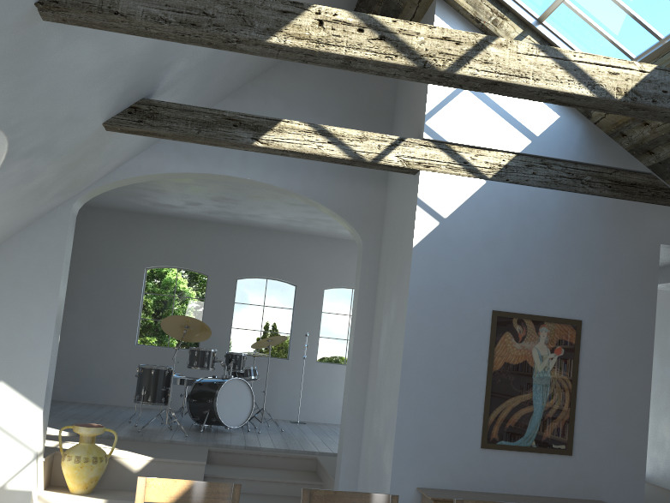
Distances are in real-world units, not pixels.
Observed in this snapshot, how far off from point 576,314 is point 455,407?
48.0 inches

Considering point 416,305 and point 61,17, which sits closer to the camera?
point 61,17

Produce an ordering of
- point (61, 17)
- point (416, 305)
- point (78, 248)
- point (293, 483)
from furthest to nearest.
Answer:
1. point (78, 248)
2. point (293, 483)
3. point (416, 305)
4. point (61, 17)

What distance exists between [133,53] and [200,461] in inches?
160

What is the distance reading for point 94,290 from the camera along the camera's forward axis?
457 inches

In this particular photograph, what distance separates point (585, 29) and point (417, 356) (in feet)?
9.00

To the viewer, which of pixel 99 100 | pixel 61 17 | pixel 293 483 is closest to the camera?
pixel 61 17

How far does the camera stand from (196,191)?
9.58 meters

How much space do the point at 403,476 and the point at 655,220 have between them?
9.44 ft

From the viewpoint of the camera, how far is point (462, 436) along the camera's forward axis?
563 centimetres

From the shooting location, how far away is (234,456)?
820cm

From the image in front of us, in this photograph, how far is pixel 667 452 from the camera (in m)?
8.51

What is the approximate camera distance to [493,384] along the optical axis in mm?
5706

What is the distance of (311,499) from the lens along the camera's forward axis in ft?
11.5

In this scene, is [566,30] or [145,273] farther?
[145,273]

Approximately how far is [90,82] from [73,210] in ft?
7.26

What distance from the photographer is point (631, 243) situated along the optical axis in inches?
236

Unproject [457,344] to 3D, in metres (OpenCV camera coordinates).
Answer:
(0.93, 0.71, 5.71)

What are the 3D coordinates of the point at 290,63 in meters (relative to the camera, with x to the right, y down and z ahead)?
(-0.41, -1.72, 7.09)

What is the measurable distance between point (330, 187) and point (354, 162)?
3.90 feet

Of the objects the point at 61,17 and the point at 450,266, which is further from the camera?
the point at 450,266

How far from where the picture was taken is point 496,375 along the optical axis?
572 centimetres

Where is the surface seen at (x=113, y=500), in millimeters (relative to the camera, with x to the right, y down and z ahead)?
(-1949, 2189, 6683)
